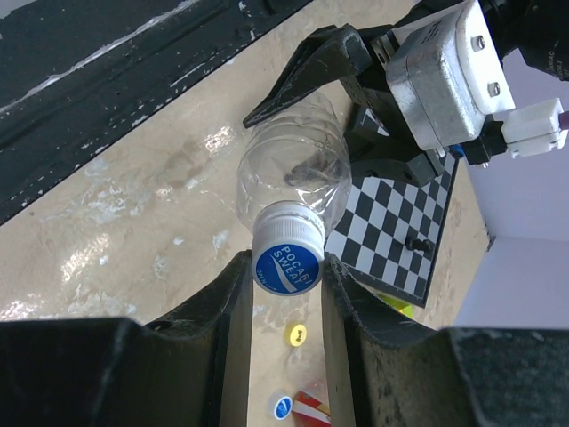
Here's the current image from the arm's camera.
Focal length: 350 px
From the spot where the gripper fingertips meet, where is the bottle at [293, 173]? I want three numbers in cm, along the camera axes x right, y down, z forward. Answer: 0.3, -4.0, 2.2
